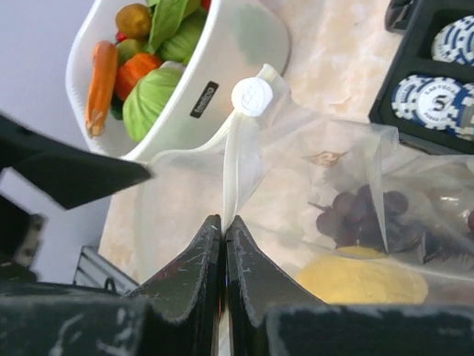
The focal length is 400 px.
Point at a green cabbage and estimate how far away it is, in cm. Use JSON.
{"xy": [152, 91], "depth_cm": 44.6}
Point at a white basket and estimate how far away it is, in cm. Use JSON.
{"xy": [244, 40], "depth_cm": 42.6}
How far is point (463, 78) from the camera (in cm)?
29.2
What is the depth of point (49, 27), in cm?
70.1
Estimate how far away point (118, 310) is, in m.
0.03
